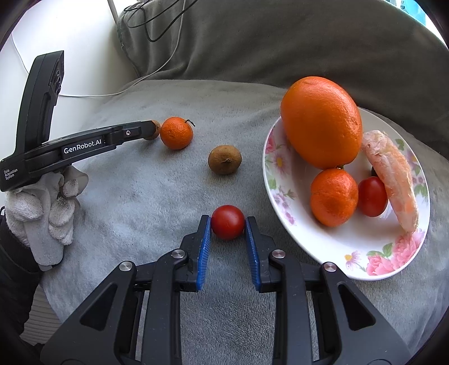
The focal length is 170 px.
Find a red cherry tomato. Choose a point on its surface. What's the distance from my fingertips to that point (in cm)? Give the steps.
Where the fingertips would meet: pixel (227, 225), depth ≈ 12.9 cm
Red cherry tomato: pixel (228, 218), depth ≈ 11.4 cm
Ahead = object depth - fingertip depth = 11.4 - 12.9 = -1.5 cm
Right of the fingertips ≈ 0.1 cm
Down from the fingertips ≈ -0.9 cm
Distance = √(ahead² + right² + down²) = √((-1.5)² + 0.1² + (-0.9)²) = 1.8 cm
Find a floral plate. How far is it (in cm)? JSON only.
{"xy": [367, 245], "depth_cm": 8.9}
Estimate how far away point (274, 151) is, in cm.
13.2
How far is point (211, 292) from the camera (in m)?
0.102
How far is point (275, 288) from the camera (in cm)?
6.4
